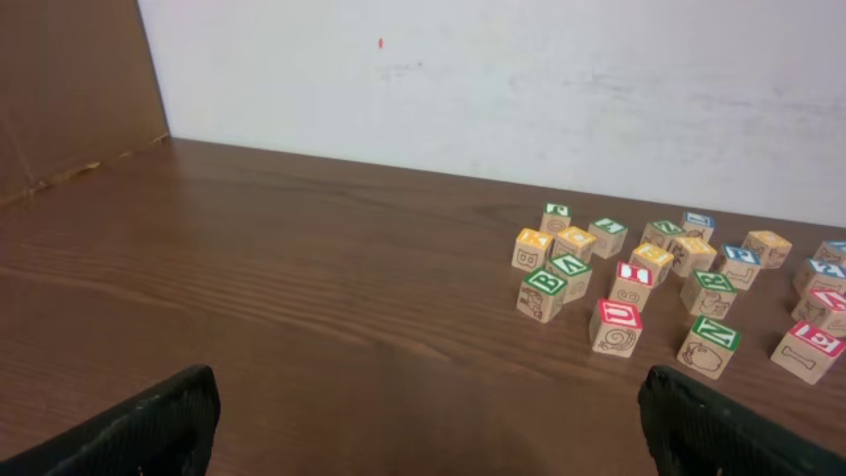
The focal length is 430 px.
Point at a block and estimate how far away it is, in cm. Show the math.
Location: (809, 349)
Opposite edges: (793, 373), (821, 331)
Apparent span = √((821 - 793)² + (373 - 331)²) = 50 px
Physical span ≈ 3.8 cm
Distance from the camera = focal length · physical span / apparent span = 430 · 3.8 / 50 = 32.7 cm
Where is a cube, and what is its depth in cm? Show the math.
Location: (615, 329)
Opposite edges: (610, 353), (620, 304)
Apparent span = √((620 - 610)² + (353 - 304)²) = 50 px
Physical span ≈ 3.9 cm
Distance from the camera = focal length · physical span / apparent span = 430 · 3.9 / 50 = 33.5 cm
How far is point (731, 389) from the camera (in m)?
0.314
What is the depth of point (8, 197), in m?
0.479
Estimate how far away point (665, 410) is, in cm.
8.6
